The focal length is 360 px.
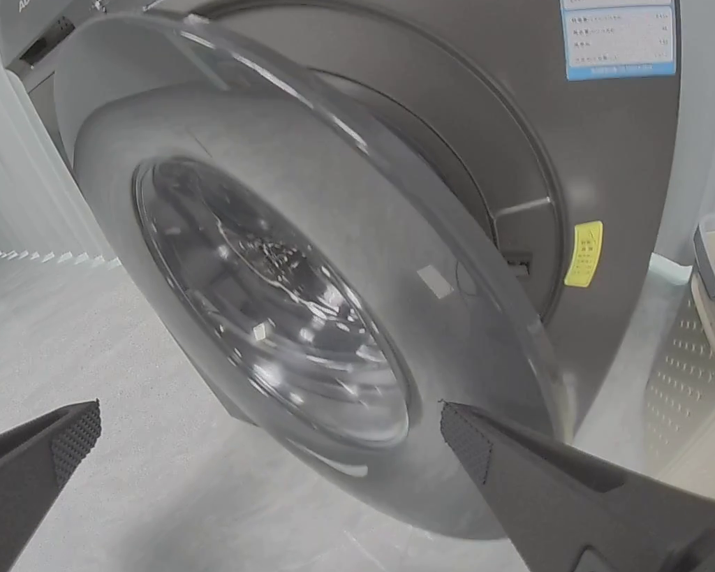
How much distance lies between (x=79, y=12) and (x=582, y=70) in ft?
1.203

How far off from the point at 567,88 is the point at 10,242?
2.763 metres

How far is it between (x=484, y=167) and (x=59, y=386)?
1.228 m

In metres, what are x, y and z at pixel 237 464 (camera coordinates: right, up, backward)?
(-0.218, -0.358, -0.664)

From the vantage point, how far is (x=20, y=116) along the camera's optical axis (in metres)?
0.912

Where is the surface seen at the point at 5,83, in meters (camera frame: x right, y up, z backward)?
(-1.305, 0.744, -0.809)

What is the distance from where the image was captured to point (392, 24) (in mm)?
175

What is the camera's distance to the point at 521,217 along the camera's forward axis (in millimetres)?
246

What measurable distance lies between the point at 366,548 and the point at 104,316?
1.131 m

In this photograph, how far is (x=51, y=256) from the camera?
160.6 cm

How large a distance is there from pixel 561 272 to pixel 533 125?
0.112 metres

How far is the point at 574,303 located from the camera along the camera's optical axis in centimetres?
27.3

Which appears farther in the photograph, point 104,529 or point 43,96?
point 104,529

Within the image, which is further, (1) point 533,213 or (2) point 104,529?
(2) point 104,529

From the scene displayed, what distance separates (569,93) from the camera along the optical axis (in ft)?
0.579

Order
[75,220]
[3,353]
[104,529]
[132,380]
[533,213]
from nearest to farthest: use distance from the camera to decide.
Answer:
[533,213], [104,529], [132,380], [3,353], [75,220]

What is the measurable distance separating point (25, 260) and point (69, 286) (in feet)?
2.967

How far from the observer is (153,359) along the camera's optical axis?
36.07 inches

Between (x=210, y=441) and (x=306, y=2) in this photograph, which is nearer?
(x=306, y=2)

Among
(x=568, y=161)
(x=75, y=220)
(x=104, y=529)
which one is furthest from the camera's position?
(x=75, y=220)

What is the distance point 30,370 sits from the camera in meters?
0.928

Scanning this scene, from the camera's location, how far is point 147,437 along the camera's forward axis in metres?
0.723

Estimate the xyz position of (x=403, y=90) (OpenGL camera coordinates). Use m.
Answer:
(0.033, 0.117, -0.206)
